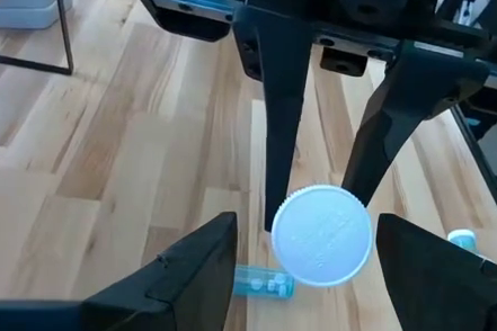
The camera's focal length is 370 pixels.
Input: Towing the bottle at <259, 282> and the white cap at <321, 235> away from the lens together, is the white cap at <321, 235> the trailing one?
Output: yes
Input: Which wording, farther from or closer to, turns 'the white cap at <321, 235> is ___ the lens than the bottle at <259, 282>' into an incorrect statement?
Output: farther from
